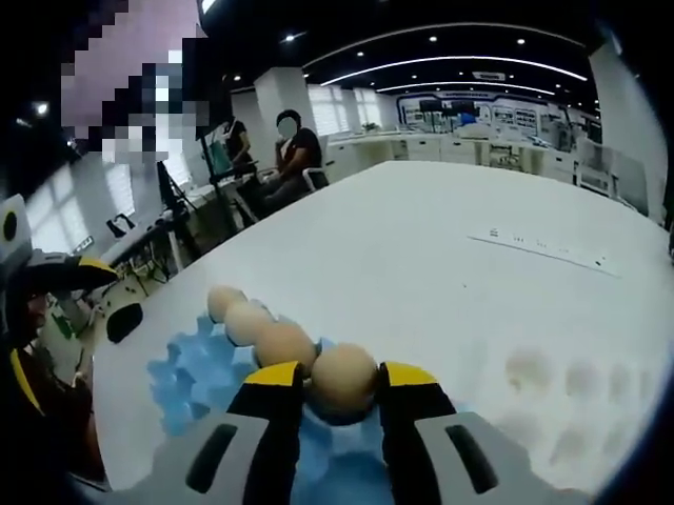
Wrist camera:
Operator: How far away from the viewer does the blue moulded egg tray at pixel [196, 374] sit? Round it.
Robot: About 0.13 metres
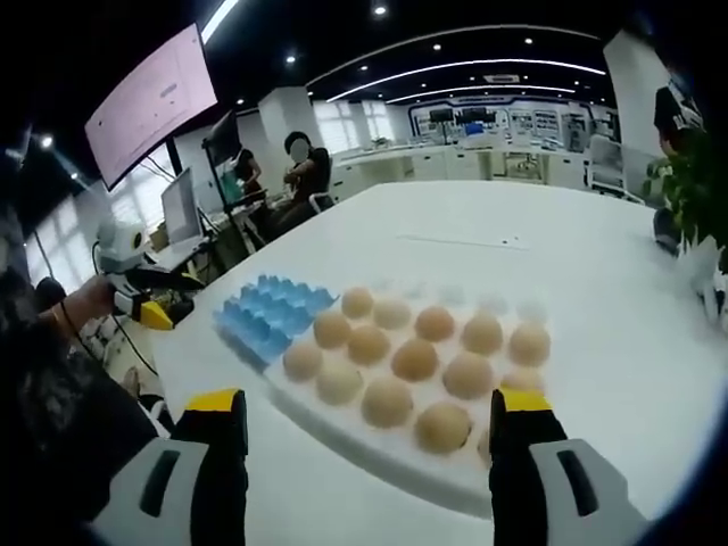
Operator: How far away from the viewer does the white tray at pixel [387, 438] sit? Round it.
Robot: About 0.16 metres
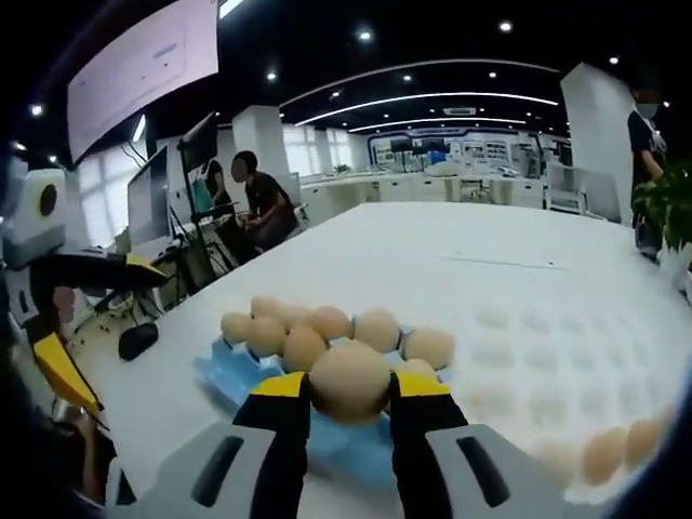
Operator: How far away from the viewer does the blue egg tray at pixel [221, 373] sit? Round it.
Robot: About 0.18 metres
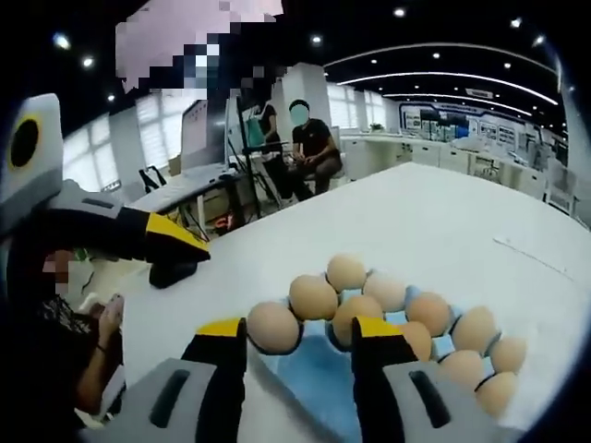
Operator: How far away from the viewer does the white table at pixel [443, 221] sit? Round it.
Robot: About 0.32 metres
